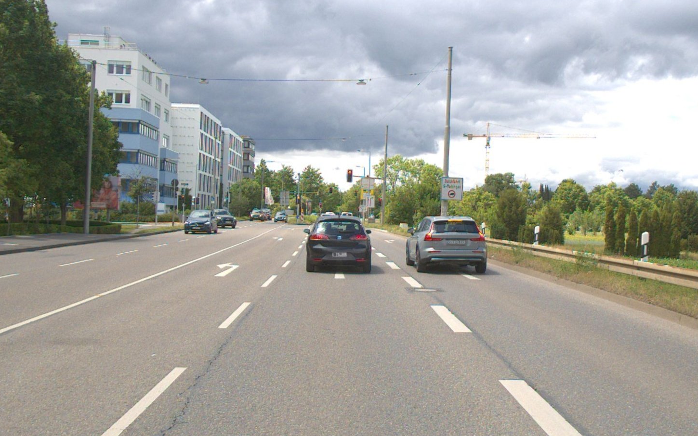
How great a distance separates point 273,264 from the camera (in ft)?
75.7

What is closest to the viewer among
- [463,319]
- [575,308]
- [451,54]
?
[463,319]

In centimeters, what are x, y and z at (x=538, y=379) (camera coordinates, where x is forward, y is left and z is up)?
(727, -177, -144)

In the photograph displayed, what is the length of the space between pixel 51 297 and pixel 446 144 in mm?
32974

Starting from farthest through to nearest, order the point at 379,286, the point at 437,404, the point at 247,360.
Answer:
the point at 379,286 → the point at 247,360 → the point at 437,404

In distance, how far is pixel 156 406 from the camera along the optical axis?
6.24 metres

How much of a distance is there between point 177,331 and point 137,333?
0.50m

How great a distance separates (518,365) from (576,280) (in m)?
9.11

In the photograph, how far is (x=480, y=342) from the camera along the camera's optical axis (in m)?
9.41

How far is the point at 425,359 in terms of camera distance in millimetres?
8246

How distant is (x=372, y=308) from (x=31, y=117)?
31151 millimetres

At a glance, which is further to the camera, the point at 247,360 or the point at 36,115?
the point at 36,115

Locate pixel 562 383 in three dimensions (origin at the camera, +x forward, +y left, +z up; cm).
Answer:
(723, -200, -147)

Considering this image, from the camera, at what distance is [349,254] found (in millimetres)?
19607

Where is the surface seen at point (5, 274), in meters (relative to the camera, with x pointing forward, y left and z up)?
(18.58, 8.15, -1.27)

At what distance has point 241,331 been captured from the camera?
33.5ft

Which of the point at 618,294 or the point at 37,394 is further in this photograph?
the point at 618,294

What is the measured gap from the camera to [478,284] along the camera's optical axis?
16.9m

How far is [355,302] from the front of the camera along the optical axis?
13476 mm

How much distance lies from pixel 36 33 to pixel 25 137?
5007mm

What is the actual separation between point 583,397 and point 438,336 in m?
3.46

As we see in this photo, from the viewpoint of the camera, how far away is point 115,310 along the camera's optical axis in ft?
39.3

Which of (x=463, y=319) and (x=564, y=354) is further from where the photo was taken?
(x=463, y=319)
